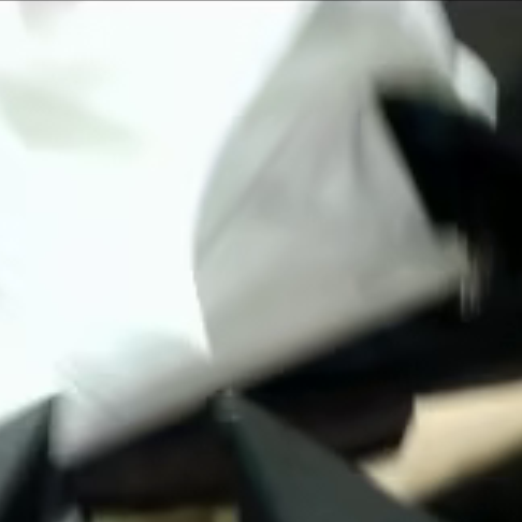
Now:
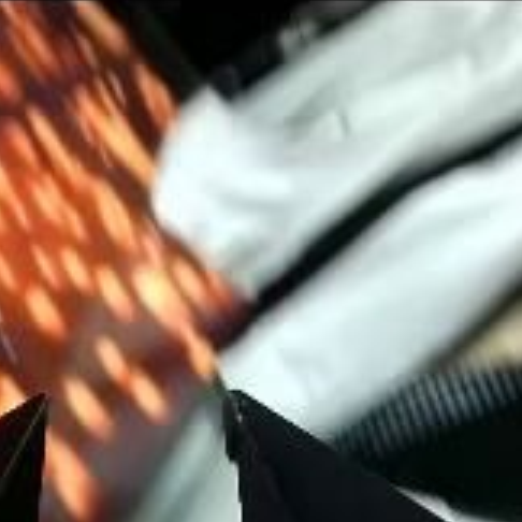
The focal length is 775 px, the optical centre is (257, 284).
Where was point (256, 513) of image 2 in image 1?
on the gripper
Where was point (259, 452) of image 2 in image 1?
on the gripper
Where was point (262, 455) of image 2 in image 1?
on the gripper
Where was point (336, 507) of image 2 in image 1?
on the gripper
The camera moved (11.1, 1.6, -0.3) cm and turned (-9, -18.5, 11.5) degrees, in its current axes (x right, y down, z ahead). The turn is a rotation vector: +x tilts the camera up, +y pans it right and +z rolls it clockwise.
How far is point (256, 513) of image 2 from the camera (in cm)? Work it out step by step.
Same point in image 1: it moves with the camera, so can't triangulate
Estimated depth ≈ 14.1 cm
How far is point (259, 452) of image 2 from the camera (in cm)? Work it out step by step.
Same point in image 1: it moves with the camera, so can't triangulate
Estimated depth ≈ 13.4 cm
